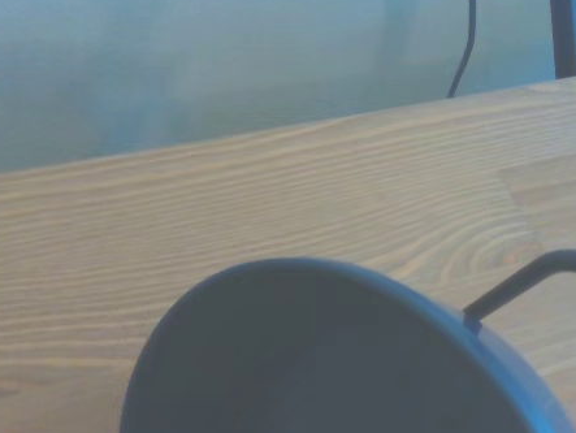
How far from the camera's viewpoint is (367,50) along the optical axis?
0.774m

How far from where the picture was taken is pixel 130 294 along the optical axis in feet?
0.927

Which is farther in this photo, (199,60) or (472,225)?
(199,60)

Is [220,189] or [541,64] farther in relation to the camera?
[541,64]

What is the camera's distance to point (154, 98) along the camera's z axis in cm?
72.8

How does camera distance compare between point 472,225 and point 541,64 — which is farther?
point 541,64

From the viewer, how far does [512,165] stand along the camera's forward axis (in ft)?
1.147

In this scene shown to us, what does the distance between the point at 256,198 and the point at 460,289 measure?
87 mm

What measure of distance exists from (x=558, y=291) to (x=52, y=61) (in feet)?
1.591

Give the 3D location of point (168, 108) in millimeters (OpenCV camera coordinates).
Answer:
(-109, -99, 743)

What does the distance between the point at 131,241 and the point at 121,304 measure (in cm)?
2.6

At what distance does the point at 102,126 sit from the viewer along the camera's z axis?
73.4 centimetres

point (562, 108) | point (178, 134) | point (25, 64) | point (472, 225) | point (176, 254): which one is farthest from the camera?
point (178, 134)

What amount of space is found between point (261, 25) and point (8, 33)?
0.208 meters

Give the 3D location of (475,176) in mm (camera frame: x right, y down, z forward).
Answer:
(80, -17, 342)

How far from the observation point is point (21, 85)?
26.47 inches

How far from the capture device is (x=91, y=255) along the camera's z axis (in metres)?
0.288

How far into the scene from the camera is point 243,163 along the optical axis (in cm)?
32.3

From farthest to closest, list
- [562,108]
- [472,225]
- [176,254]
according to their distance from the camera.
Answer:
1. [562,108]
2. [472,225]
3. [176,254]

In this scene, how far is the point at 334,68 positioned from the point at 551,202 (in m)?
0.461

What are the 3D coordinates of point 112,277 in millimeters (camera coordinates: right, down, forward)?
(-62, 22, 285)

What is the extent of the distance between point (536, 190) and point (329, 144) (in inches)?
3.63

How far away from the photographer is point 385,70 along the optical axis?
803mm
